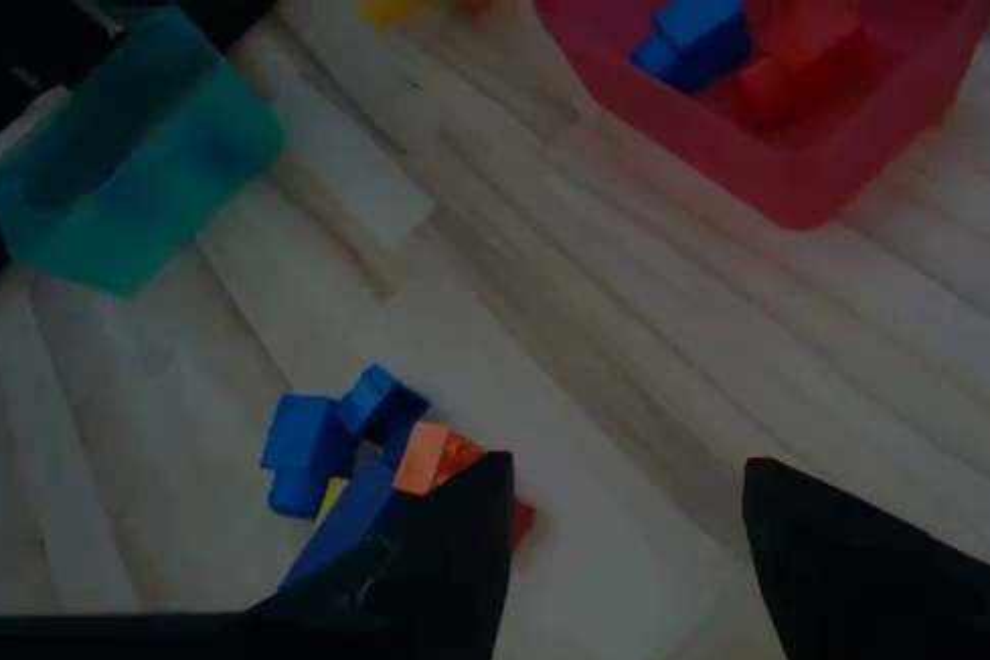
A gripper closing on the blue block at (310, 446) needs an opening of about 4 cm.
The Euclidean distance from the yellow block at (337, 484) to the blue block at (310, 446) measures 2 cm.
